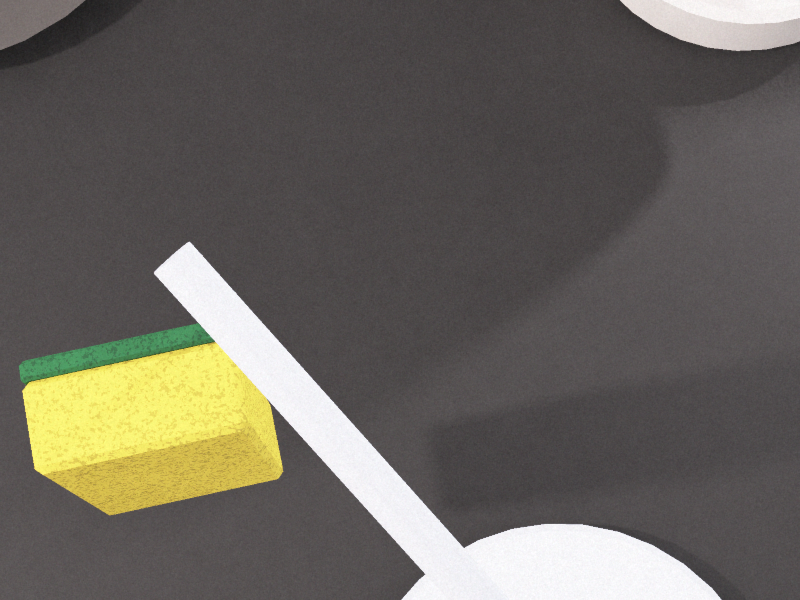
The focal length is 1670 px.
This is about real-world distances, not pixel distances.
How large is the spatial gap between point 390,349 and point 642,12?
6.90 inches

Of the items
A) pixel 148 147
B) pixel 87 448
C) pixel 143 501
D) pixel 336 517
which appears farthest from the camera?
pixel 148 147

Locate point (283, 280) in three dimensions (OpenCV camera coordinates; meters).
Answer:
(-0.047, -0.008, 0.679)

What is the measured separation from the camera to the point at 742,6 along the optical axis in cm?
66.3

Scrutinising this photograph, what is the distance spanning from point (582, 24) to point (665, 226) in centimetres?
9.5

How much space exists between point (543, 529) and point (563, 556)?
1.3 cm

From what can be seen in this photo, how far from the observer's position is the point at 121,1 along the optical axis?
28.07 inches

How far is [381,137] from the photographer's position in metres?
0.693

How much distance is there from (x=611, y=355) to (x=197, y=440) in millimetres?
254

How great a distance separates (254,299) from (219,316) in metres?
0.261

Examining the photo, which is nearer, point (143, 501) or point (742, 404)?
point (143, 501)

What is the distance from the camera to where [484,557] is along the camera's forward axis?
63.3cm

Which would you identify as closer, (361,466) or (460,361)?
(361,466)

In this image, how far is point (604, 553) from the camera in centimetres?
63.2

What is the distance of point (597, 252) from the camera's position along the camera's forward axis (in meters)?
0.677

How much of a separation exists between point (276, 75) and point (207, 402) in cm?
27.6

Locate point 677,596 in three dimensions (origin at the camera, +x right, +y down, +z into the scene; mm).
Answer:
(104, 111, 627)

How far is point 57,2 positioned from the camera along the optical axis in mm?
693

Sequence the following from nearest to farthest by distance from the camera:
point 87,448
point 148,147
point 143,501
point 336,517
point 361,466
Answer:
point 361,466 → point 87,448 → point 143,501 → point 336,517 → point 148,147

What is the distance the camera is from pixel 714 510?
0.648m

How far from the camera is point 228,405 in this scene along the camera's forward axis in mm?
454

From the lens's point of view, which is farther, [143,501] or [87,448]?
[143,501]

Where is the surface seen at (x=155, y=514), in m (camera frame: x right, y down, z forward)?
(-0.096, 0.084, 0.657)
